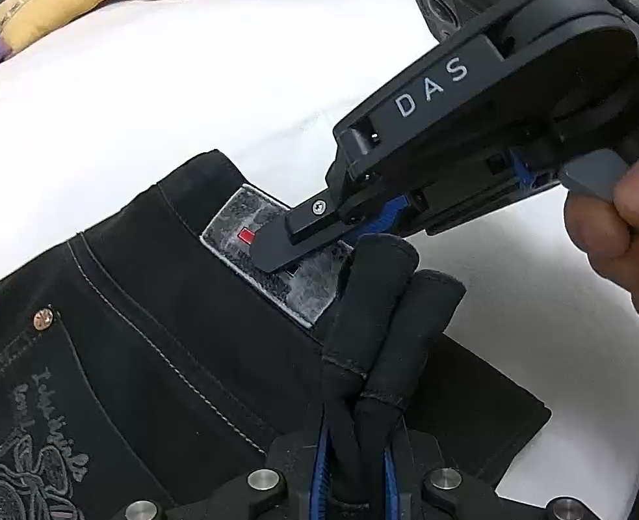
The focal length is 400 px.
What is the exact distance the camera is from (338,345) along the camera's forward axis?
10.7cm

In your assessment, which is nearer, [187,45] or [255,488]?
[255,488]

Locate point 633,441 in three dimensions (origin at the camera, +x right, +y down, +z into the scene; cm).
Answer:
(15.9, 8.9, 14.2)

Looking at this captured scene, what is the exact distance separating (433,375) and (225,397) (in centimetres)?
8.9

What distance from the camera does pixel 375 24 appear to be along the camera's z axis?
0.608m

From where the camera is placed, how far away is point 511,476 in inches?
5.40

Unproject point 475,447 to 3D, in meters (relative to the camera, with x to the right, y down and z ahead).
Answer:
(0.063, 0.076, 0.143)

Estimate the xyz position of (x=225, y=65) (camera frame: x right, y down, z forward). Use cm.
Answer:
(-11.9, -24.0, 44.5)

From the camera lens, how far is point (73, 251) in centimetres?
19.9

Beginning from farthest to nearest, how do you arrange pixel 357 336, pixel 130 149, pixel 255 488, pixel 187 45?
pixel 187 45, pixel 130 149, pixel 357 336, pixel 255 488

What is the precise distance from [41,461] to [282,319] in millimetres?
128

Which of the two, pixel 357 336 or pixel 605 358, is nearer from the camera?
pixel 357 336

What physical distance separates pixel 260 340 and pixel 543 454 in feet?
0.450

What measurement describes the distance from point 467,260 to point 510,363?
70 mm

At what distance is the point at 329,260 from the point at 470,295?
0.082m

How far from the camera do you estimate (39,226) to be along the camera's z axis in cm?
23.9

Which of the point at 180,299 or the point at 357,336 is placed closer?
the point at 357,336

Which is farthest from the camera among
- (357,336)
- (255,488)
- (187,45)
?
(187,45)

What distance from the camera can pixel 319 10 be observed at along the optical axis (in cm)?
65.7

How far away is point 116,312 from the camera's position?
0.175 metres

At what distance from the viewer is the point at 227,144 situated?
30.7 centimetres

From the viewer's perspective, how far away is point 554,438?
0.485 feet

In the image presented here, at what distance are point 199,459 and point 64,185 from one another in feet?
0.825
